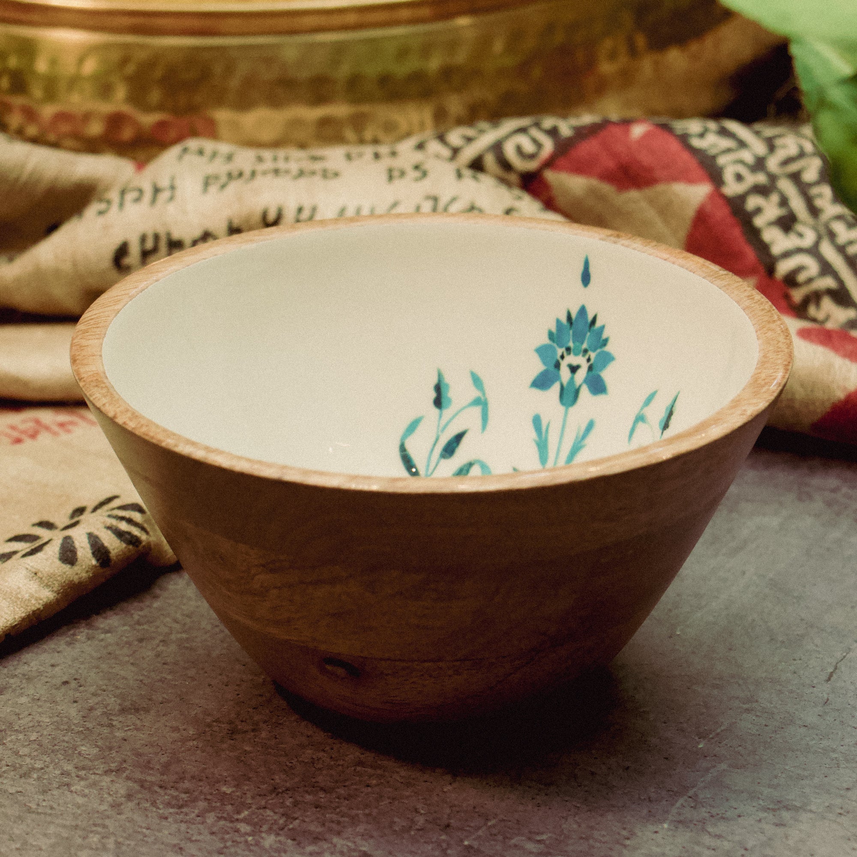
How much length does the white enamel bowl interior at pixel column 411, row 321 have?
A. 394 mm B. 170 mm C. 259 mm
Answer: C
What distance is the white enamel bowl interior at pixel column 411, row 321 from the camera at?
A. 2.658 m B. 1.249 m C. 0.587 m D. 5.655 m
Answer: C
